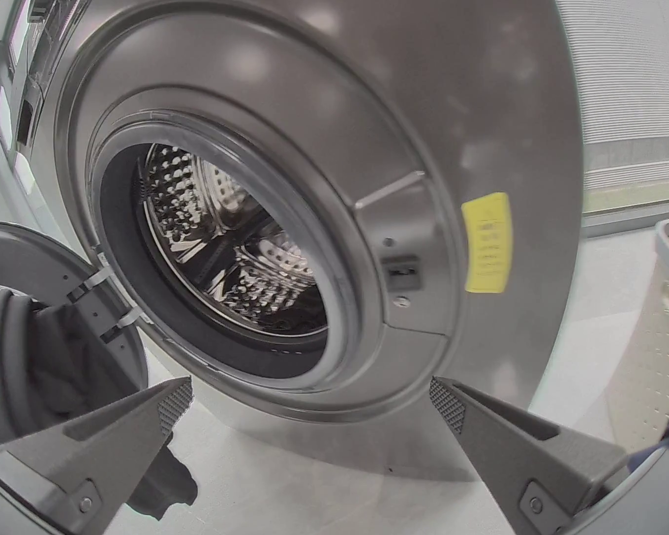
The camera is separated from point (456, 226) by 0.114 meters.
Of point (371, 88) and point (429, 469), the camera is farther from point (429, 469).
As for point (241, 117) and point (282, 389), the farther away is point (282, 389).
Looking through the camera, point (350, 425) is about 0.275 meters away.
